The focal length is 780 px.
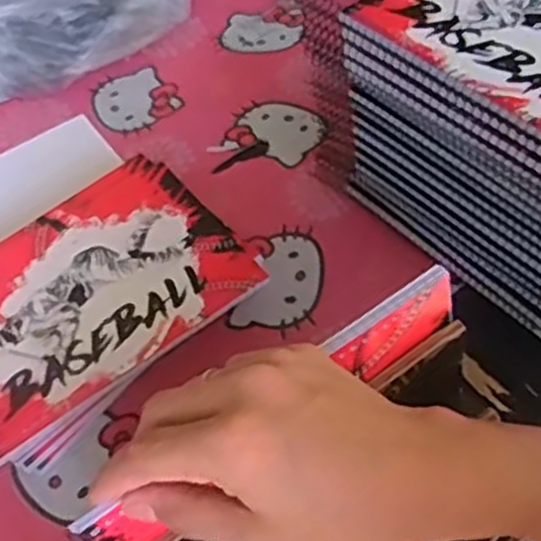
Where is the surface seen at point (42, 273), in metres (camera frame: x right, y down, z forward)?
(-0.157, 0.001, 0.573)

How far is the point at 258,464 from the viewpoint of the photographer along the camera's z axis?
0.298m

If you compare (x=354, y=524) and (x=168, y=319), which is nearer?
(x=354, y=524)

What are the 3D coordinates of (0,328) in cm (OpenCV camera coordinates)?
(-17.6, 3.6, 55.2)

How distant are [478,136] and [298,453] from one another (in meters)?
0.227

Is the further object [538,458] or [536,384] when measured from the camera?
[536,384]

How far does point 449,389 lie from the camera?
477 millimetres

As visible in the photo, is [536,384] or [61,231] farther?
[61,231]

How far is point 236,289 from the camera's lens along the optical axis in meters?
0.540

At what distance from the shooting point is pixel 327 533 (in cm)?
31.0

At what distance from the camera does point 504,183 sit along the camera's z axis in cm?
45.1

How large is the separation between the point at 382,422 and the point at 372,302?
0.244 m

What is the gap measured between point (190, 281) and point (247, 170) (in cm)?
15.1

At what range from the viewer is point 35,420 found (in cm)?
50.3

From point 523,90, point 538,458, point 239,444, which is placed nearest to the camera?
point 239,444

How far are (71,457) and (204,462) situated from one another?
25.9cm

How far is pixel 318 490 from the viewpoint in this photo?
30.1cm

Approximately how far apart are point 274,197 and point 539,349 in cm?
24.4

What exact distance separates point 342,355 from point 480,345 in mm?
186

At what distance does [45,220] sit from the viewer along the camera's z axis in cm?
60.4

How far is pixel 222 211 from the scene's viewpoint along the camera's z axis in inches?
25.09

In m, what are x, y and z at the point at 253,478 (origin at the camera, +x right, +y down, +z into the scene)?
(-0.005, 0.075, 0.298)

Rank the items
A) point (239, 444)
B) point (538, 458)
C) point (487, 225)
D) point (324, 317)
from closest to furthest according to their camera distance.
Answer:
point (239, 444)
point (538, 458)
point (487, 225)
point (324, 317)
